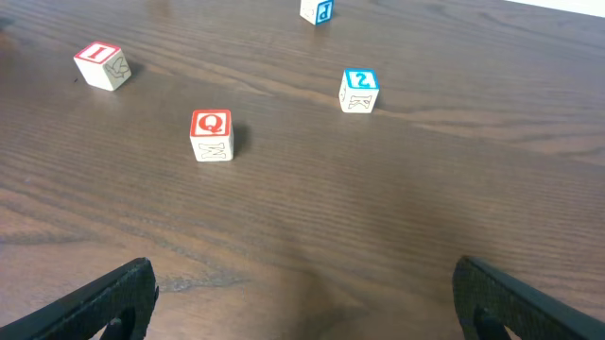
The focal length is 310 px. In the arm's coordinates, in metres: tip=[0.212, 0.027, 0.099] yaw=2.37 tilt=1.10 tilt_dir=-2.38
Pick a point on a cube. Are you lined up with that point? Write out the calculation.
Cube: pixel (99, 59)
Going straight down, the gripper lands: below the picture
Error right in the picture ≈ -0.179 m
Error up in the picture ≈ 0.217 m
Picture right, in the arm's axes = (cos(yaw), sin(yaw)) = (cos(2.37), sin(2.37)) = (-0.717, 0.697)
Picture up, in the arm's axes = (-sin(yaw), cos(yaw)) = (-0.697, -0.717)
Move = error right · picture right + error up · picture up = -0.179 · (-0.717, 0.697) + 0.217 · (-0.697, -0.717) = (-0.023, -0.280) m
New position = tip + move = (0.212, 0.027) + (-0.023, -0.280) = (0.189, -0.253) m
Distance to move = √((-0.023)² + (-0.280)²) = 0.281 m
Lined up (within 0.02 m)? 0.281 ≥ 0.02, so no
